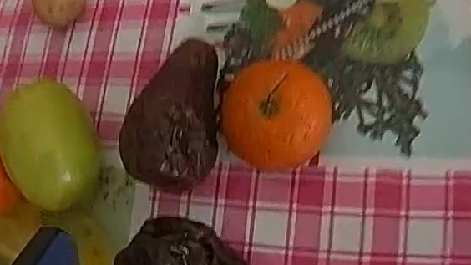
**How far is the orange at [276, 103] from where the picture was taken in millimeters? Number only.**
157

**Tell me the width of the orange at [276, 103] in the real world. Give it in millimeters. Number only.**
35

